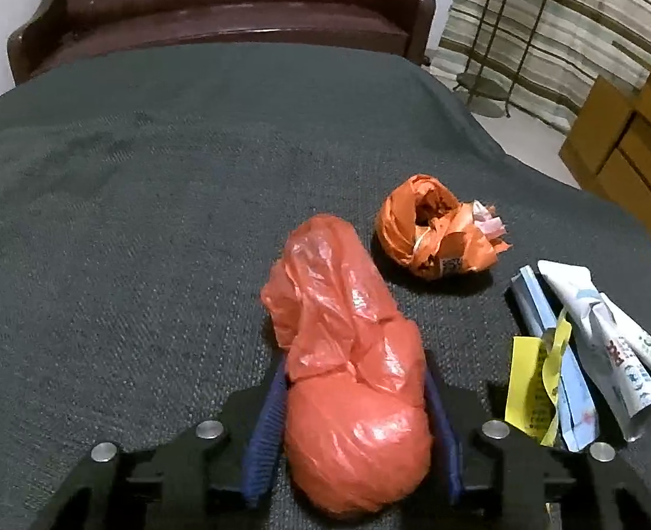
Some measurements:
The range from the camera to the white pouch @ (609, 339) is 12cm.
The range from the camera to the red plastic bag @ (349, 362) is 10cm.
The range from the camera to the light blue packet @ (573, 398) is 12cm.
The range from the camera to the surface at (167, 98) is 28cm.
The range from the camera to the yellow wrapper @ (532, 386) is 11cm.
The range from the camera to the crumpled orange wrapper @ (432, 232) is 14cm.
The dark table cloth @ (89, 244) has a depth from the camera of 16cm.
